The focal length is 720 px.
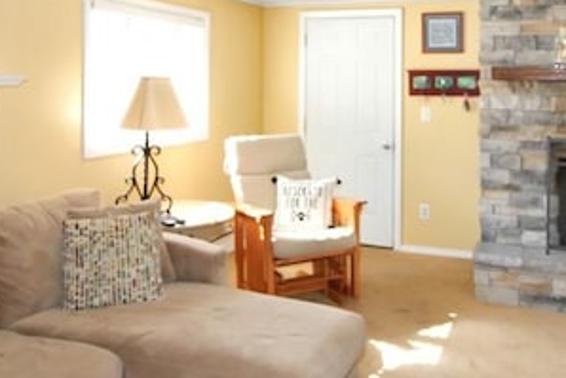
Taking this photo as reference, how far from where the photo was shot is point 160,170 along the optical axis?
190 inches

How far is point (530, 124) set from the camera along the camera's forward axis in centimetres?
470

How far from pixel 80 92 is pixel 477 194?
3.06m

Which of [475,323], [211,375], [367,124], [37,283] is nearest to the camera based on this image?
[211,375]

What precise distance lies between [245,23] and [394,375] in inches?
139

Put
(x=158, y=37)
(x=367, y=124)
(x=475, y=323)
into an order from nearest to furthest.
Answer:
1. (x=475, y=323)
2. (x=158, y=37)
3. (x=367, y=124)

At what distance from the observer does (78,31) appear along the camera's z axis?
4.04 metres

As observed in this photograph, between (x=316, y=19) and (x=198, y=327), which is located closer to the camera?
(x=198, y=327)

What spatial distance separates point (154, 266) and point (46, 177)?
1.09m

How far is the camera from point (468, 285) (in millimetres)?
4875

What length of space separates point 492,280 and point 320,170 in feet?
6.89

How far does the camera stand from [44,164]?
3.84m

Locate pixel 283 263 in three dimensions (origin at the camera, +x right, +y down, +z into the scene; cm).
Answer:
(1, 45, 432)

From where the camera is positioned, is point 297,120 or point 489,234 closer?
point 489,234

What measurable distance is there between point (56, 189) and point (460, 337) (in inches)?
91.6

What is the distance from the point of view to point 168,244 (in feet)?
11.2

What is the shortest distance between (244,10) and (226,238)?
1959mm

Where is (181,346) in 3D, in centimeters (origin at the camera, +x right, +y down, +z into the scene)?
(-35, 55, 250)

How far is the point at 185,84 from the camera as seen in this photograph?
17.0 ft

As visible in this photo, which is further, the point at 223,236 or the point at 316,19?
the point at 316,19

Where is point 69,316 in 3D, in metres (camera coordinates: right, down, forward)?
(-0.83, 0.50, 2.86)

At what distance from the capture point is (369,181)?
5.98 meters

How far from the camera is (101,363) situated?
245 centimetres
